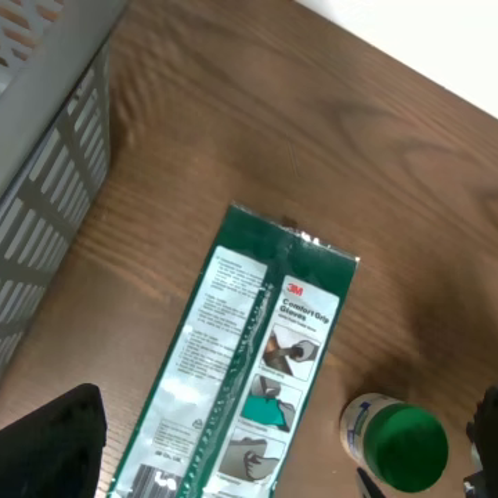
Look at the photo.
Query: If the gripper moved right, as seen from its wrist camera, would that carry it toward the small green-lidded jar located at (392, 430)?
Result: Yes.
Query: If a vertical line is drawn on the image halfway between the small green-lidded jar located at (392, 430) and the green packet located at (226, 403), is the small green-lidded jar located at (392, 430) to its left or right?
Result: Right.
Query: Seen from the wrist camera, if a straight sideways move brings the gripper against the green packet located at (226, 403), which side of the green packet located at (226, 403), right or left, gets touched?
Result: Right.
